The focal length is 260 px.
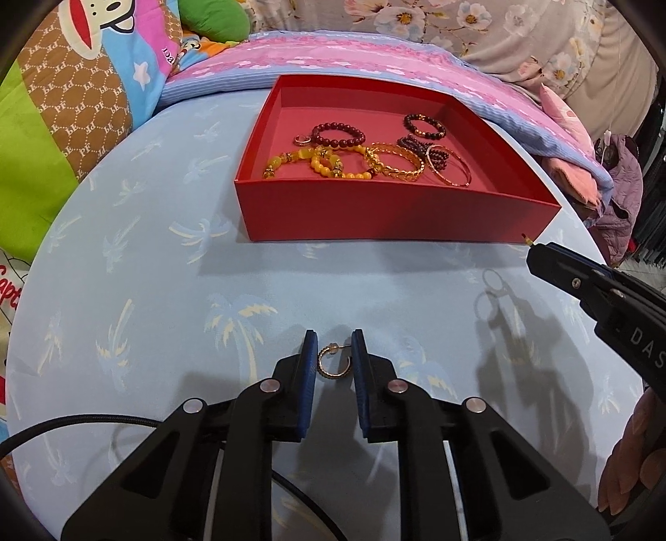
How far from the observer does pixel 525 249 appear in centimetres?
18.0

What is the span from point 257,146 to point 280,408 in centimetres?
16.7

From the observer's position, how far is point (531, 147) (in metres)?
0.406

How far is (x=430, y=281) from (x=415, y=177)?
3.96 inches

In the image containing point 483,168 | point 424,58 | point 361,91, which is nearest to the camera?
point 483,168

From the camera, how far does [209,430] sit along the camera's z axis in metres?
0.056

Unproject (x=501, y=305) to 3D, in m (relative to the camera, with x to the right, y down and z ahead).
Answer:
(0.116, 0.024, 0.147)

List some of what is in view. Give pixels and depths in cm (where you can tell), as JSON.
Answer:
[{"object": "table", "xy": [145, 292], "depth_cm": 13.1}, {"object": "gold hoop earring", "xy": [333, 366]}]

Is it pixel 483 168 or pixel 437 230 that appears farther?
pixel 483 168

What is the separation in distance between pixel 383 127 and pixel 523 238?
19.8cm

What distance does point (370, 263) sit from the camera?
0.158 meters

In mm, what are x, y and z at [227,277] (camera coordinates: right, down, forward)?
(-63, 4, 144)

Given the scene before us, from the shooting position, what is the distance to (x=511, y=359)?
0.414 ft

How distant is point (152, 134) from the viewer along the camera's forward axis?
9.91 inches

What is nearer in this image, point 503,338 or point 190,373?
point 190,373

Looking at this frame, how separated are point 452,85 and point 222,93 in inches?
18.36

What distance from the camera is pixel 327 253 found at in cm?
15.9

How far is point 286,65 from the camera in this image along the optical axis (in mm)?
336
